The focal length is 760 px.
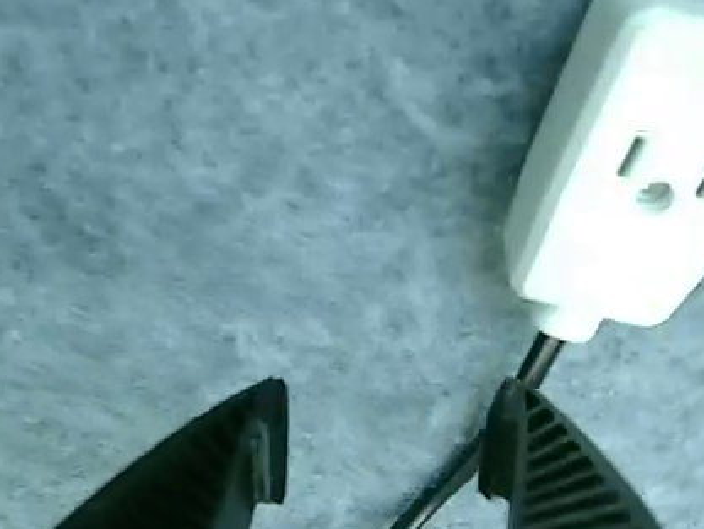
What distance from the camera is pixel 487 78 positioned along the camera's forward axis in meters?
0.119

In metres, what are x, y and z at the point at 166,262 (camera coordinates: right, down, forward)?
(-0.034, 0.000, 0.141)

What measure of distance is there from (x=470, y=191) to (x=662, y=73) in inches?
1.54

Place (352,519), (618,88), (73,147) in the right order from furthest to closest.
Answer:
(352,519)
(73,147)
(618,88)

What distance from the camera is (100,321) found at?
0.149 meters

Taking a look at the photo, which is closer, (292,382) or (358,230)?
(358,230)

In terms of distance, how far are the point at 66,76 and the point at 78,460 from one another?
0.091m

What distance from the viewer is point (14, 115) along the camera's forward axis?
0.124 metres

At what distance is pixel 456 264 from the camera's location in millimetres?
140

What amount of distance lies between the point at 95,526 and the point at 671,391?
11.6cm

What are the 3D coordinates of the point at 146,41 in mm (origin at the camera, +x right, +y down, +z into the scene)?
(-32, -34, 117)

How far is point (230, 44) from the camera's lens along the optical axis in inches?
4.60

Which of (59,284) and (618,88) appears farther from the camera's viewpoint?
(59,284)

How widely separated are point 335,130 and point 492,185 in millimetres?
28

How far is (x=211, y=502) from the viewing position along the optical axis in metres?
0.097

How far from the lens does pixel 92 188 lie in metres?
0.132

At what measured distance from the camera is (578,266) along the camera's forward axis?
0.389 ft
